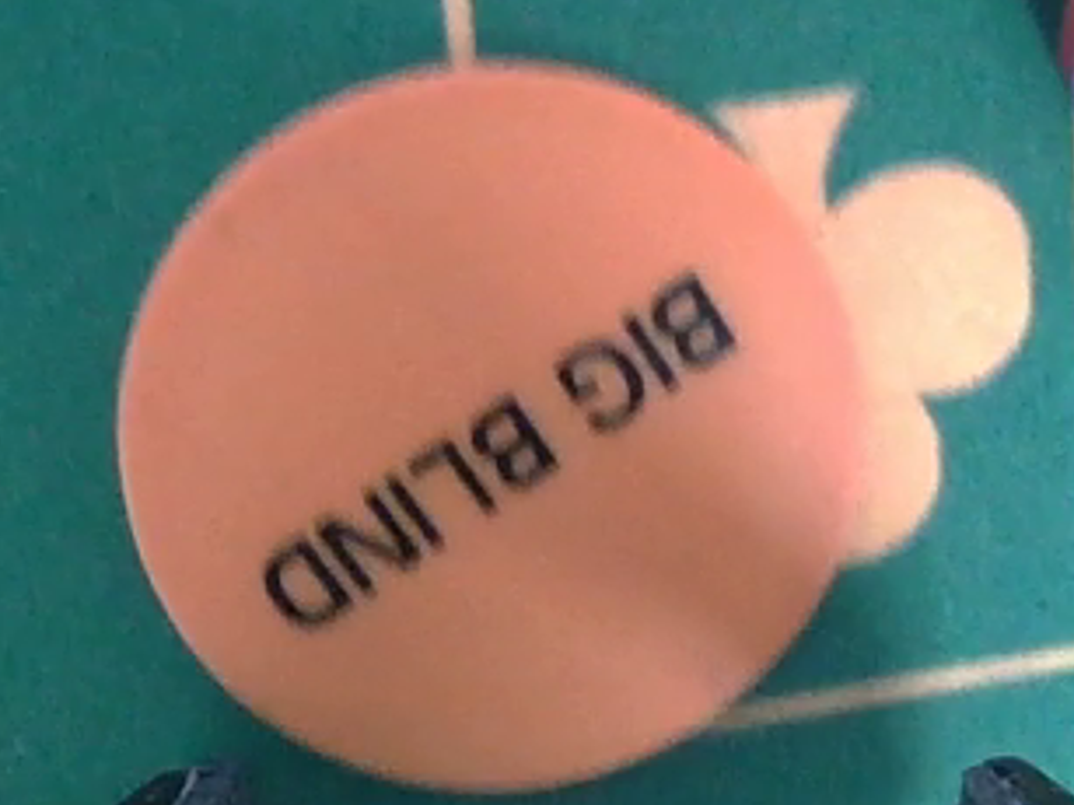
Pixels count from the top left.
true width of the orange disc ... 49 mm
